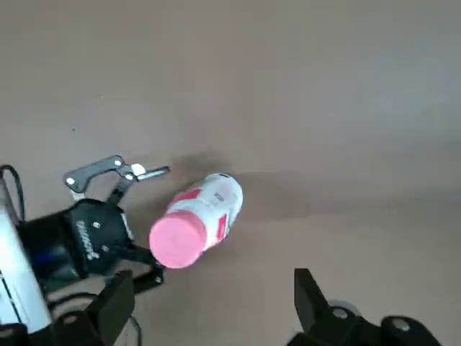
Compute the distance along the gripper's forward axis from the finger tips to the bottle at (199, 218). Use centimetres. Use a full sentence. To be level with the bottle at (199, 218), the gripper must still advance 6.1 centimetres.
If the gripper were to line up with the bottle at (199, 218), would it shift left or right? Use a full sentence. To grasp the bottle at (199, 218), the jaws have to slide left.
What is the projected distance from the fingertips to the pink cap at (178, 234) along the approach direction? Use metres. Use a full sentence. The approach depth from the fingertips to the pink cap at (178, 234) is about 0.045 metres.
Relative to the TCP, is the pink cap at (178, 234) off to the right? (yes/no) no
